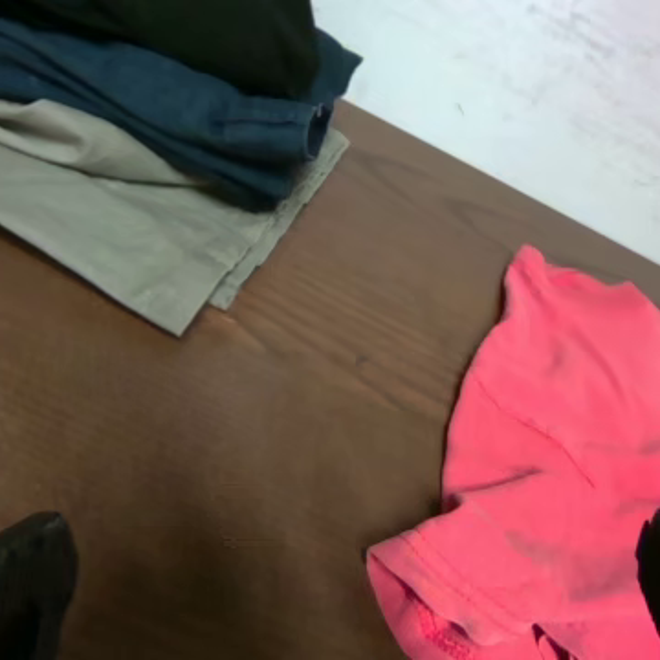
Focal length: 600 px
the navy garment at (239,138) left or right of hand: left
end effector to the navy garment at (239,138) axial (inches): 9
